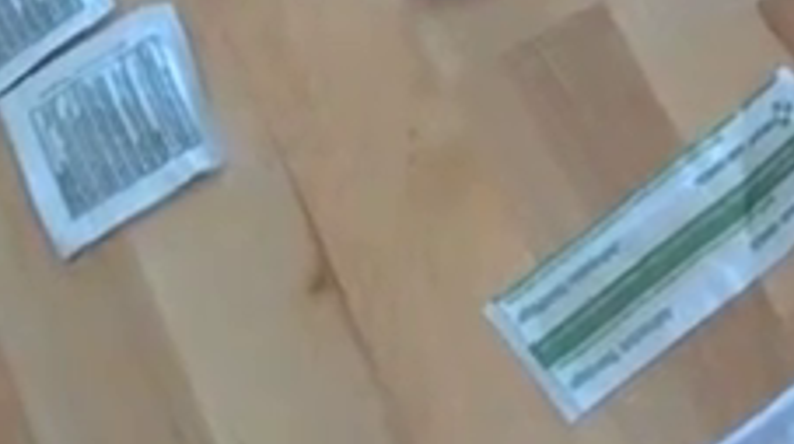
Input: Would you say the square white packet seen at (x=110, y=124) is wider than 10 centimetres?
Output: no
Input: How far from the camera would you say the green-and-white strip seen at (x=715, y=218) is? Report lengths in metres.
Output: 0.261 metres
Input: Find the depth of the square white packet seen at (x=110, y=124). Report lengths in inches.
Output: 11.7 inches
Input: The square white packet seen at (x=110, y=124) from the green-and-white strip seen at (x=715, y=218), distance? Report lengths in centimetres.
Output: 15.8 centimetres
